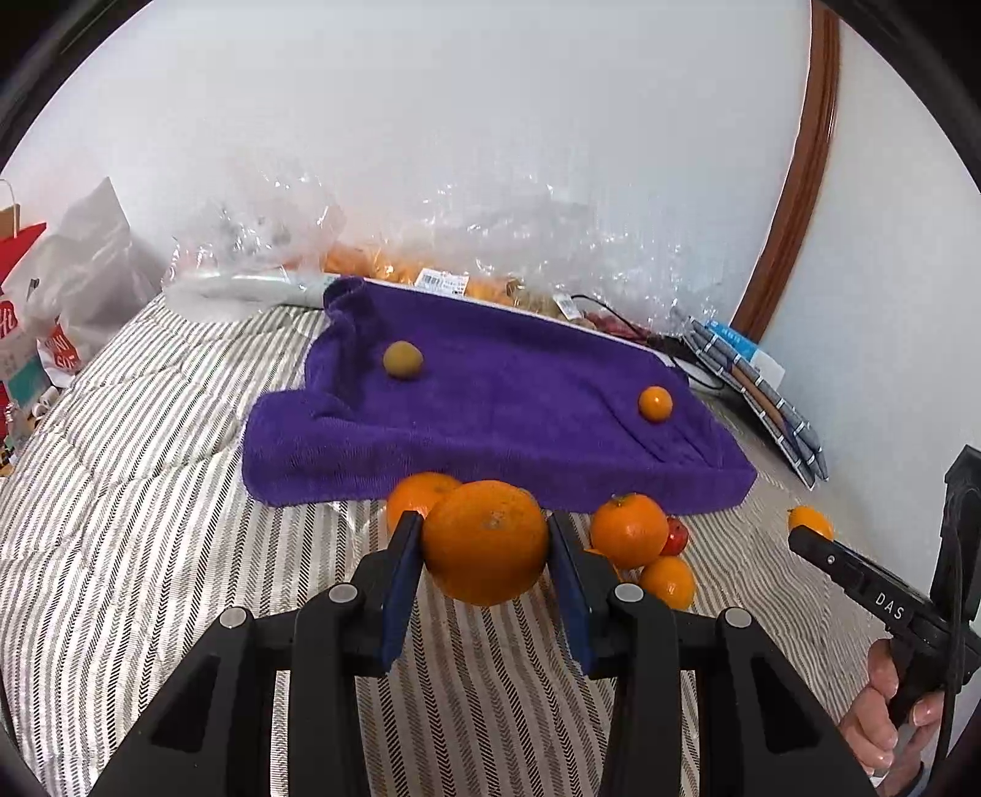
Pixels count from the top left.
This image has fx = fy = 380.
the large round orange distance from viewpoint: 4.1 in
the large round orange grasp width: 1.5 in
